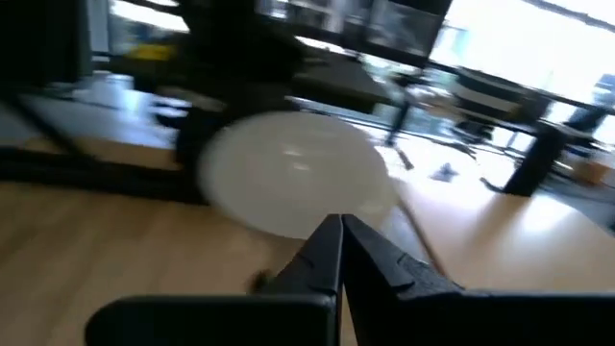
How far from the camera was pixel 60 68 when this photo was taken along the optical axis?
223.4cm

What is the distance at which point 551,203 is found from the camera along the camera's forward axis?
1.045 metres

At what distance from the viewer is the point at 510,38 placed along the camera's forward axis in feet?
10.218

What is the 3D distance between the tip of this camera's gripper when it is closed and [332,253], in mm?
36

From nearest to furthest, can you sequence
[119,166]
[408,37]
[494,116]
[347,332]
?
[347,332] → [119,166] → [494,116] → [408,37]

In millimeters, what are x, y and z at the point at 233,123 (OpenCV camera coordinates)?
(-65, -41, 252)

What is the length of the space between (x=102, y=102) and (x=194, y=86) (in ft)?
9.176

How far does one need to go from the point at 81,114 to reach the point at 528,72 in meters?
4.133

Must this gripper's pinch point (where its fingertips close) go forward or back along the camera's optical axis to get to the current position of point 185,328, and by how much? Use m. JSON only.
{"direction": "back", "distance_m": 0.074}

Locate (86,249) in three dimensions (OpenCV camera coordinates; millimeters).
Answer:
(-323, 108, 438)

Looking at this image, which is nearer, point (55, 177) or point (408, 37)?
point (55, 177)

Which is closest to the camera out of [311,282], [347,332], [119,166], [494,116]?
[311,282]

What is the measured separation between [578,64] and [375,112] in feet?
11.860

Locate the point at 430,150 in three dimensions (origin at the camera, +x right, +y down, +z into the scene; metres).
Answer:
(1.183, -0.236, 3.147)

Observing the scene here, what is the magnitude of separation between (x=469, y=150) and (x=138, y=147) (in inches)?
105.40

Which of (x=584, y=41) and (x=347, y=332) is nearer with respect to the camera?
(x=347, y=332)

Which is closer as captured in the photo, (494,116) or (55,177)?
(55,177)

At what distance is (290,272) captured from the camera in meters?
0.065

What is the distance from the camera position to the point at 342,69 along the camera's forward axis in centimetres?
102.1

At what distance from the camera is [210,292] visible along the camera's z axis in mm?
430

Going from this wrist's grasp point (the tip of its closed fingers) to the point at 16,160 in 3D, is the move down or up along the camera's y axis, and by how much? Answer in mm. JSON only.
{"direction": "up", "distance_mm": 42}

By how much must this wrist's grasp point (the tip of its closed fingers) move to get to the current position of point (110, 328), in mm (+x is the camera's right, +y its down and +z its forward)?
(-34, -1, -74)

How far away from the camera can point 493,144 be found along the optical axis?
264.4cm

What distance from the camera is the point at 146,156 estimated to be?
2.162 ft

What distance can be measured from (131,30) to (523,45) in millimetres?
3689

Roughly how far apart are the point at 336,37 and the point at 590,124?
2.827 m

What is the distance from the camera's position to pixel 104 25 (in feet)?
8.208
